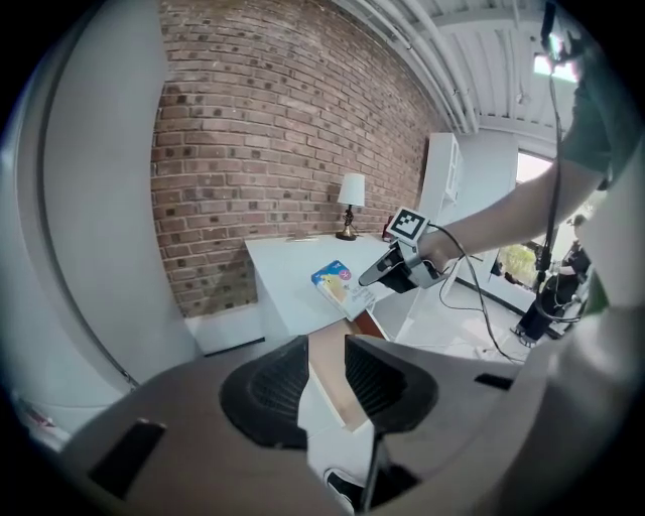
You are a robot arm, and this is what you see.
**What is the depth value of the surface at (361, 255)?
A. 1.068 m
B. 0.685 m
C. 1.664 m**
B

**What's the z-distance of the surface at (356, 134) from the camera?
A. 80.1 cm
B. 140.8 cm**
A

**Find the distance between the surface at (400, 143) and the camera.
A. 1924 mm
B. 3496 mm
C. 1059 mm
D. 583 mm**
C

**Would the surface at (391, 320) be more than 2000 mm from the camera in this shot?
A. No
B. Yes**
A

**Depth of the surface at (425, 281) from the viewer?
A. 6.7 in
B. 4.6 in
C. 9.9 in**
C

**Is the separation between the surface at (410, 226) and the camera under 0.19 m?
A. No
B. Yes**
A

